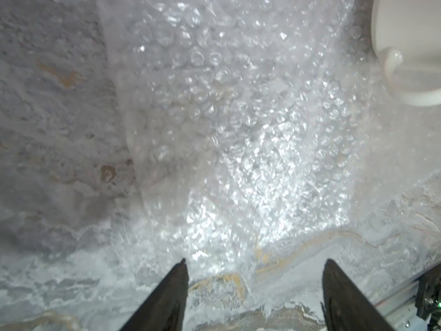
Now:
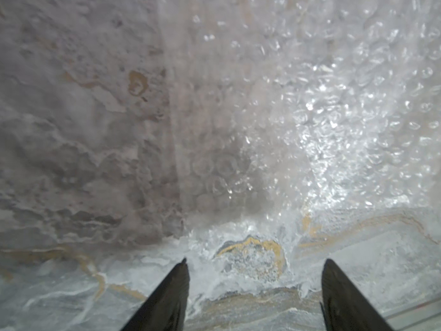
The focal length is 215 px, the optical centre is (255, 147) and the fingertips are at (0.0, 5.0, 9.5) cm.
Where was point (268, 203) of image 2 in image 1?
[227, 247]
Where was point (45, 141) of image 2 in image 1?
[35, 229]
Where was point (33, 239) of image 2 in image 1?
[23, 310]
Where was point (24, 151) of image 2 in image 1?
[18, 240]
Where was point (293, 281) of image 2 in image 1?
[256, 304]
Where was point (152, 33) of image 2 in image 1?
[117, 137]
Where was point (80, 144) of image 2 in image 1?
[64, 225]
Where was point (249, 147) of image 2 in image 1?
[204, 205]
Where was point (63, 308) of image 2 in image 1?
out of view
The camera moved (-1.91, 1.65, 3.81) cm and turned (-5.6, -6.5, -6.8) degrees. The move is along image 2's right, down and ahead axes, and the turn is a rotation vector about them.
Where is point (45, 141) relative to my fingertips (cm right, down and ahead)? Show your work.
Same point in image 1: (35, 229)
Lens distortion: small, but non-square pixels can throw off triangulation
Depth ≈ 8.0 cm
Right of the camera = (x − centre x) × depth / focal length = (45 − 255) × 8.0 / 215 = -7.8 cm
Down from the camera = (y − centre y) × depth / focal length = (141 − 147) × 8.0 / 215 = -0.2 cm
From the fingertips = (right, down, depth) − fingertips = (-7.8, -0.2, 8.0) − (0.0, 5.0, 9.5) = (-7.8, -5.2, -1.5) cm
Would closing now pinch that exact spot? no
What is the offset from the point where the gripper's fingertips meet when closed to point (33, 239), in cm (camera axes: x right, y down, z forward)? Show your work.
Same point in image 1: (23, 310)
Lens distortion: small
Corrected for the turn = (23, 310) rotated by (5.6, 6.5, 6.8) degrees = (68, 243)
Disparity in x = 68 − 33 = 35 px
Pixels from centre = 68 − 255 = -187 px
Depth = (focal length × move right − pixels from centre × move ahead) / disparity = (215 × (-1.91) − (-187) × 3.81) / 35 = (-410.65 − (-712.47)) / 35 = 301.82 / 35 = 8.6 cm
Right of the camera ≈ -8.9 cm
Down from the camera ≈ 3.5 cm
From the fingertips = (right, down, depth) − fingertips = (-8.9, 3.5, 8.6) − (0.0, 5.0, 9.5) = (-8.9, -1.5, -0.9) cm
Would closing now pinch that exact spot? no
